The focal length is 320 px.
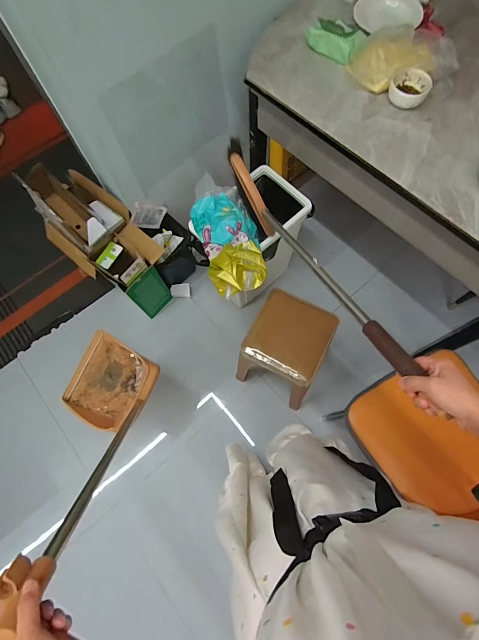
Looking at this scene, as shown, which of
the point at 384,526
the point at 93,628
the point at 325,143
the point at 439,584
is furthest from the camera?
the point at 93,628

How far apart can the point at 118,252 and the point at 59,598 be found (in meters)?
1.201

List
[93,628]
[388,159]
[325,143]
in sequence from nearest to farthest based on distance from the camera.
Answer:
1. [388,159]
2. [325,143]
3. [93,628]

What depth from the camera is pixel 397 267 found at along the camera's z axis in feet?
5.257

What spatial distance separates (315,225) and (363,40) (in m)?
0.750

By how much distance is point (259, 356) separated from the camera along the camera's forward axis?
1.006 meters

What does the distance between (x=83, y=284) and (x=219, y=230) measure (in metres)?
0.806

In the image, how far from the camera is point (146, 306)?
1.360 meters

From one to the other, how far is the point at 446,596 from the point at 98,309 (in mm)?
1521

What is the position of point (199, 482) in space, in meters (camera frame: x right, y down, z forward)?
(-0.168, 0.688, 1.371)

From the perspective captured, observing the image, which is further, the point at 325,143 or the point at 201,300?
the point at 201,300

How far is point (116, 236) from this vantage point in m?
1.235

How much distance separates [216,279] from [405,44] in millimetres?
836

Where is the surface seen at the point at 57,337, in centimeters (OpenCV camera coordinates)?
(-83.9, 8.1, 148.6)

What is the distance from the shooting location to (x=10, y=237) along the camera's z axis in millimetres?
1653

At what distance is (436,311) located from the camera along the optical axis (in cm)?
150.9

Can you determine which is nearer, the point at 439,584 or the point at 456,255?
the point at 439,584

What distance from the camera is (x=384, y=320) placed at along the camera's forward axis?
1.474 m

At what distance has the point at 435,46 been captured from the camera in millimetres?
900

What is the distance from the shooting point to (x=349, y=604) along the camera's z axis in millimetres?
225

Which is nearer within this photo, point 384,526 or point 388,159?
point 384,526

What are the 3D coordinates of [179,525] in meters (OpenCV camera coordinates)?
(-0.242, 0.824, 1.298)

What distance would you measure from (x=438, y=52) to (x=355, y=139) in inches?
13.72
